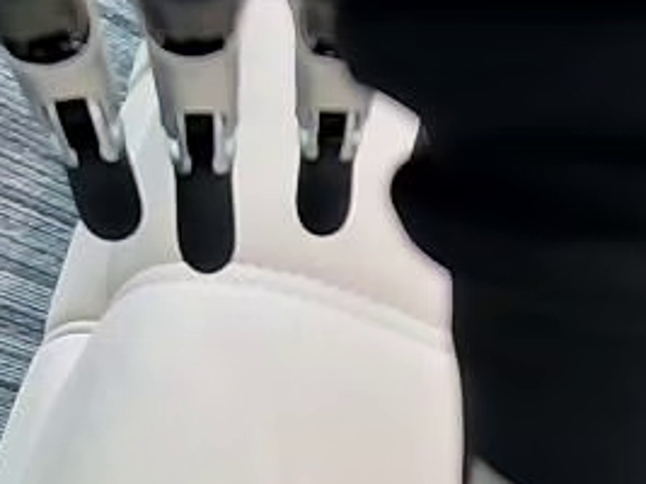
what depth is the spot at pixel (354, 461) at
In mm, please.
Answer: Around 258mm.
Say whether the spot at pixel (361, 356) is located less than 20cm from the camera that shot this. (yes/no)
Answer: no
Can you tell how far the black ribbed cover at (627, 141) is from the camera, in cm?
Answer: The depth is 5.2cm.
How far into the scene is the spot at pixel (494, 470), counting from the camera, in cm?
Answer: The camera is 6.1cm from the spot at pixel (494, 470).
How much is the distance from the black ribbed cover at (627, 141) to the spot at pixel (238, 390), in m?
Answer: About 0.229m apart.
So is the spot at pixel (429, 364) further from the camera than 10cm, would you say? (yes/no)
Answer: yes
